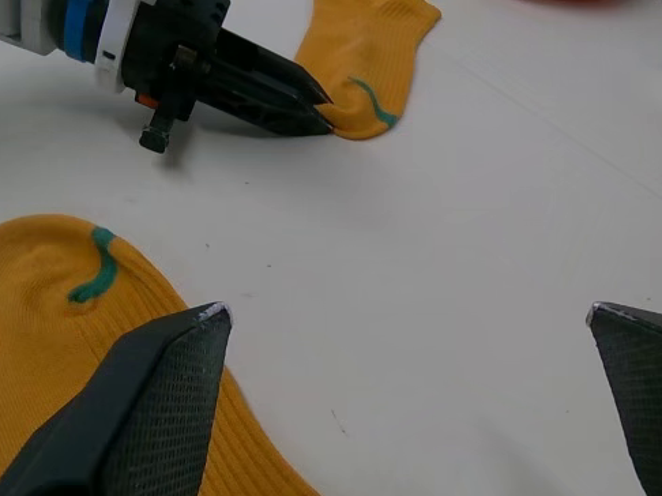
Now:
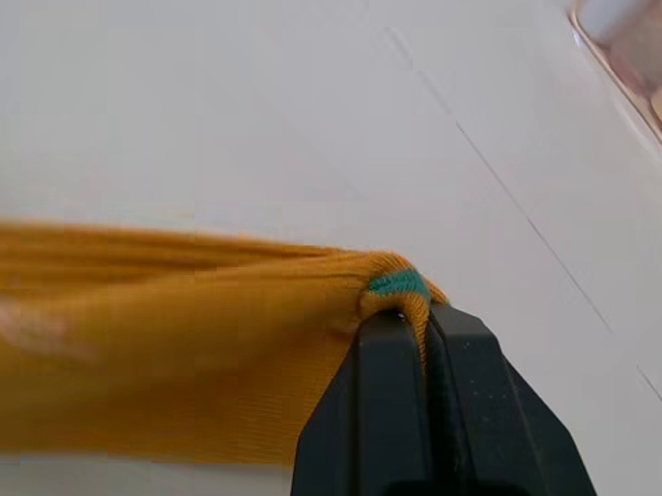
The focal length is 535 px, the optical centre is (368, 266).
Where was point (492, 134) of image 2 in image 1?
[639, 166]
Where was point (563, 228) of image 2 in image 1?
out of view
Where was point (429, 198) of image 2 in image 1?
[611, 211]
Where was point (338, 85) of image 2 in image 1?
[533, 161]
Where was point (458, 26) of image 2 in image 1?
[592, 106]
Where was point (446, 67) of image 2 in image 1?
[593, 133]
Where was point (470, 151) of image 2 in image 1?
[628, 180]
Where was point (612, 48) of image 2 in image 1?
out of view
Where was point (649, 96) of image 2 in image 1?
out of view
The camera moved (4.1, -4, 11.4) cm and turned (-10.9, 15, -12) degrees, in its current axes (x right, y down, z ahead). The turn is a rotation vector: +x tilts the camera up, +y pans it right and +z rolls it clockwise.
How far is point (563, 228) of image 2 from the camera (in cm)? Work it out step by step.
Match in image 1: out of view, so can't triangulate
Depth ≈ 20.0 cm
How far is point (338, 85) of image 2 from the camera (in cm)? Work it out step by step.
Match in image 1: (533, 161)
Lens distortion: small
Without the rotation = (533, 161) rotated by (10.9, -15, 12) degrees = (422, 81)
Disparity in x = 422 - 338 = 84 px
Pixels from centre = 422 - 368 = 54 px
Depth = (focal length × move right - pixels from centre × move ahead) / disparity = (535 × 4.1 - 54 × 11.4) / 84 = (2193.5 - 615.6) / 84 = 1577.9 / 84 = 18.8 cm
